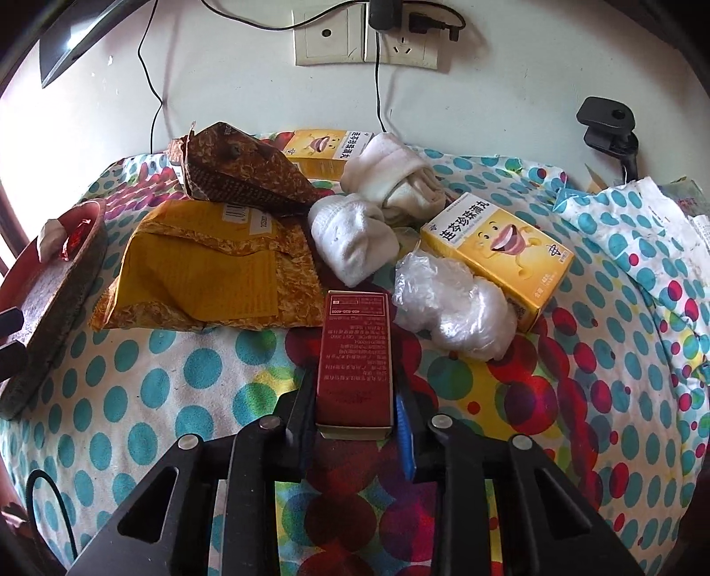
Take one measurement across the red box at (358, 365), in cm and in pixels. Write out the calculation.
True size ≈ 2.9 cm
Endpoints: (318, 364), (392, 366)
Size in the image = √((392 - 318)² + (366 - 364)²) = 74 px
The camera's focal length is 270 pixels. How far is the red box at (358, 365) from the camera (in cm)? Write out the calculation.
Distance from the camera = focal length × true size / size in the image = 270 × 2.9 / 74 = 10.6 cm
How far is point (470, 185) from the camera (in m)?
0.254
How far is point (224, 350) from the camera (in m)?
0.138
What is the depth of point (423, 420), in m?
0.079
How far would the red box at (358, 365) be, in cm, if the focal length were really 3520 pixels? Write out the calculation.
Distance from the camera = focal length × true size / size in the image = 3520 × 2.9 / 74 = 137.9 cm
